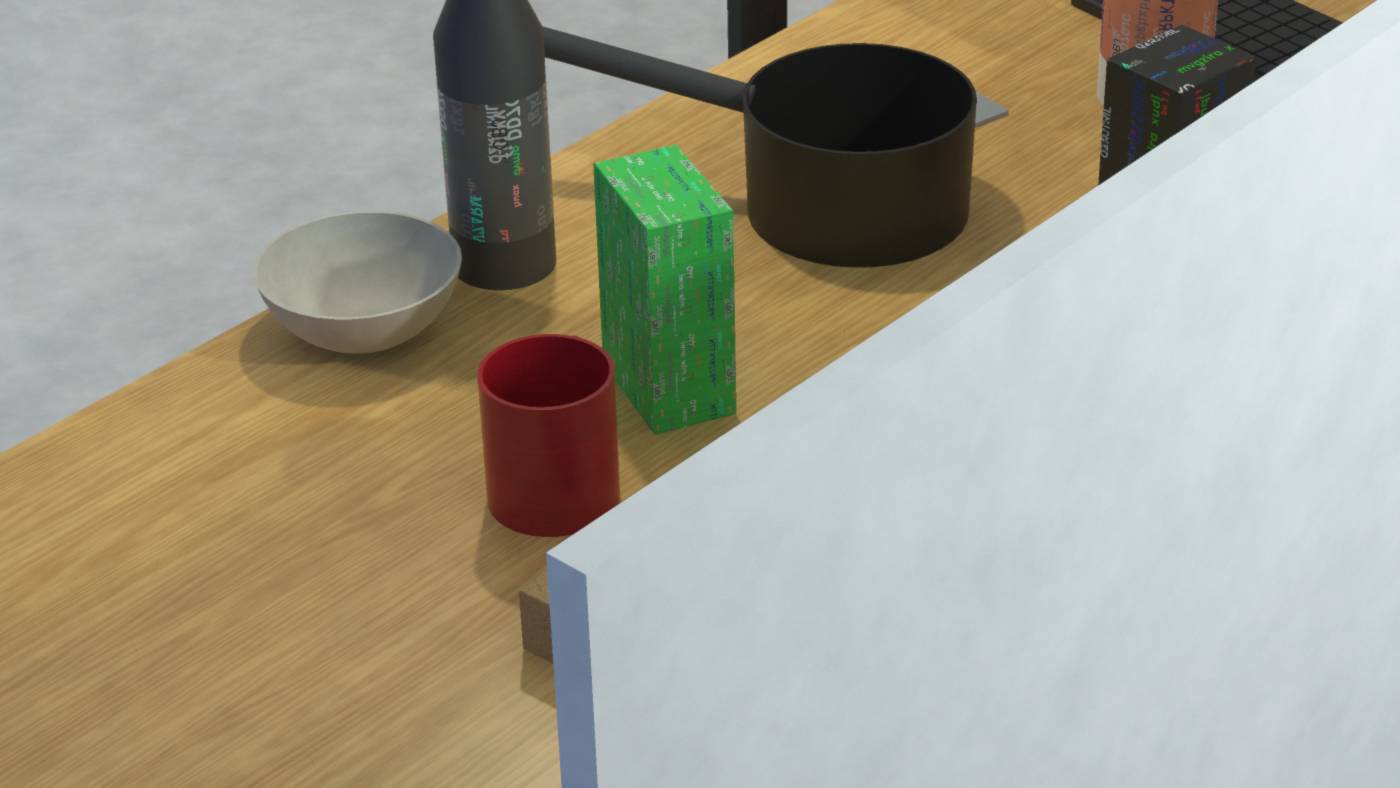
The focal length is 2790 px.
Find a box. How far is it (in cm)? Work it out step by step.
Location: (666, 287)
Edge pixels: (661, 148), (674, 429)
Apparent size = √((674 - 661)² + (429 - 148)²) = 281 px
Real size ≈ 18.5 cm
Depth = focal length · real size / apparent size = 2790 · 18.5 / 281 = 183.7 cm
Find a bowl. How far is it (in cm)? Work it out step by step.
Location: (358, 278)
Edge pixels: (255, 282), (456, 282)
Apparent size = 456 - 255 = 201 px
Real size ≈ 14.5 cm
Depth = focal length · real size / apparent size = 2790 · 14.5 / 201 = 201.3 cm
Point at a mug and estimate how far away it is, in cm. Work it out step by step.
Location: (549, 447)
Edge pixels: (482, 438), (616, 432)
Apparent size = √((616 - 482)² + (438 - 432)²) = 134 px
Real size ≈ 8.3 cm
Depth = focal length · real size / apparent size = 2790 · 8.3 / 134 = 172.8 cm
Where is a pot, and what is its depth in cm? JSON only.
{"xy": [836, 115], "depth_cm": 212.0}
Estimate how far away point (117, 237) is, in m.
3.472
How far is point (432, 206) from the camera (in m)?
3.519
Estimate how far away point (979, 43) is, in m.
2.294
